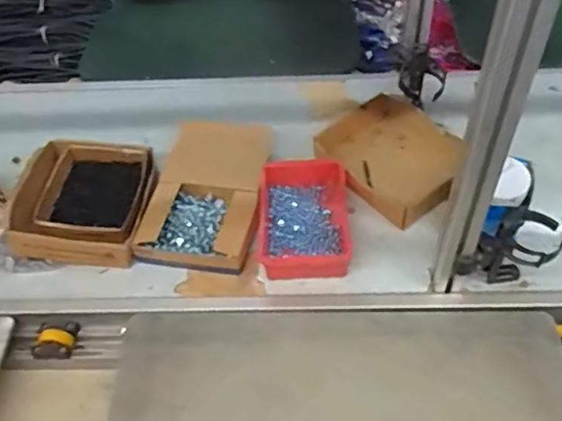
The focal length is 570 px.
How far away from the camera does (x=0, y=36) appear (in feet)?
4.803

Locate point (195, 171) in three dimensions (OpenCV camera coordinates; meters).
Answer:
(-0.140, -0.064, 0.935)

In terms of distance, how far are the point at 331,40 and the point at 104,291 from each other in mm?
708

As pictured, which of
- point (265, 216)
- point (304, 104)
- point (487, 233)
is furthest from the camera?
point (304, 104)

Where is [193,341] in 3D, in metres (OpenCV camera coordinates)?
(-0.122, 0.183, 0.794)

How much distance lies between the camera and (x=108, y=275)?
0.873 meters

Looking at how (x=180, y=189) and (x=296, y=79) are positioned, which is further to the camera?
(x=296, y=79)

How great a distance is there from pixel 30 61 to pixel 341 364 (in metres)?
1.064

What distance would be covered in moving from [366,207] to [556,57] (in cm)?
93.0

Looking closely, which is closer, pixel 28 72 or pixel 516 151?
pixel 516 151

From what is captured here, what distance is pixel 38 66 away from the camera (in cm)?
134.2

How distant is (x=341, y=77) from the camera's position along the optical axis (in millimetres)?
1123

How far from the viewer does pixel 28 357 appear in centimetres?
84.4

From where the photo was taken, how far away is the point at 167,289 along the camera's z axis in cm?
84.8

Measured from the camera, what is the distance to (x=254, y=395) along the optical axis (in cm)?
74.4

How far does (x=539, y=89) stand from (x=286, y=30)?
0.528 m

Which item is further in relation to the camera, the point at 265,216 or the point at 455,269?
the point at 265,216

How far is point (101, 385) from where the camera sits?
32.15 inches

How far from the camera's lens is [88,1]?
148.6 centimetres

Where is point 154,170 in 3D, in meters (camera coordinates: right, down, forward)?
(-0.211, -0.067, 0.953)

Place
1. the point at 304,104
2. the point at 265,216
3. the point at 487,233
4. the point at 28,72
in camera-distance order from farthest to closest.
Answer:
the point at 28,72, the point at 304,104, the point at 265,216, the point at 487,233

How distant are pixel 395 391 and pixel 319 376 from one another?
0.100m

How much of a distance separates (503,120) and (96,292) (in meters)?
0.626
